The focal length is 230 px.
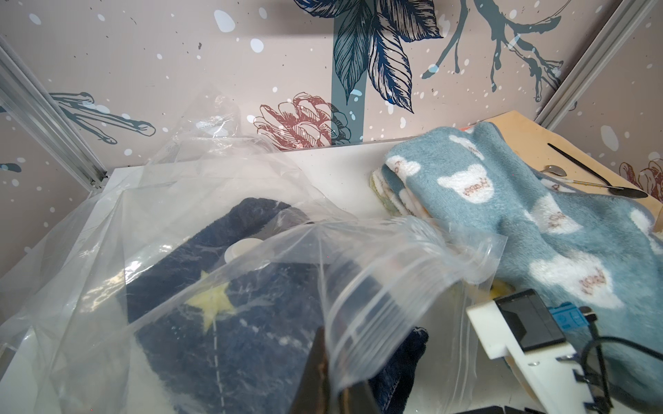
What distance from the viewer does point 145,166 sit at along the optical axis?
0.511m

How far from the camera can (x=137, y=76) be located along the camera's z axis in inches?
17.08

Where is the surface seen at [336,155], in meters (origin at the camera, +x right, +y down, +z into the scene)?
(0.016, -0.107, 0.561)

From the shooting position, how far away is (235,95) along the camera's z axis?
49.7cm

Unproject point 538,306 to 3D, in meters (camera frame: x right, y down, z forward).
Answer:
(0.133, 0.062, 0.148)

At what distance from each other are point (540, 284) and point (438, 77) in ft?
1.656

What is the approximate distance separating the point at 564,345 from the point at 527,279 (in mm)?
120

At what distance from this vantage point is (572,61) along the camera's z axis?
628 millimetres

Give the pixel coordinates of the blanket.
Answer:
(251, 322)

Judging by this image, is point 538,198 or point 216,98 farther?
point 216,98

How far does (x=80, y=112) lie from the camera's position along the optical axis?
45.0 cm

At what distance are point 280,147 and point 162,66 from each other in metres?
0.267

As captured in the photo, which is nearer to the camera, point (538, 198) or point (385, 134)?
point (538, 198)

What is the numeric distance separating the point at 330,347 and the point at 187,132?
57.2 cm

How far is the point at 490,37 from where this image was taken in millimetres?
538

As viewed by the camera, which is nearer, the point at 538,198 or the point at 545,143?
the point at 538,198

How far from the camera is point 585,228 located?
260mm

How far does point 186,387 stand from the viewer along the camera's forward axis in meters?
0.257
